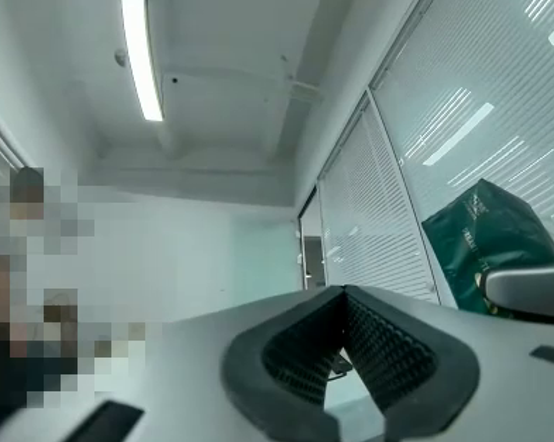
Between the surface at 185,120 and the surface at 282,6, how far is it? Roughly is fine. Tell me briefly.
That's roughly 1.8 m.

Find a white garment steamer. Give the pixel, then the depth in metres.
This image doesn't seem to have a white garment steamer in it.

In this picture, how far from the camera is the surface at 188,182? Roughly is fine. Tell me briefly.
The depth is 3.1 m.

